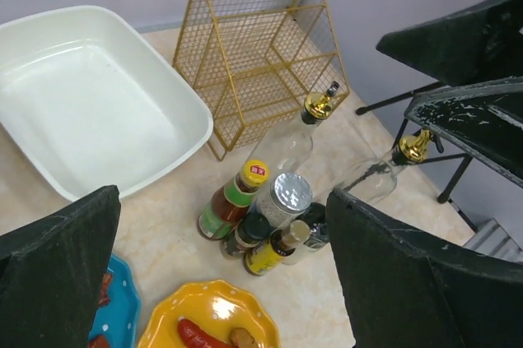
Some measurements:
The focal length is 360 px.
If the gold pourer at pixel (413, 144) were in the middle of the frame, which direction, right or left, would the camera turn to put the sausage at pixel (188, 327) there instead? Left.
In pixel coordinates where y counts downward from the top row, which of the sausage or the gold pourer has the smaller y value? The gold pourer.
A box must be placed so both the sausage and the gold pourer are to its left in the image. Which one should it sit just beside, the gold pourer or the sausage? The gold pourer.
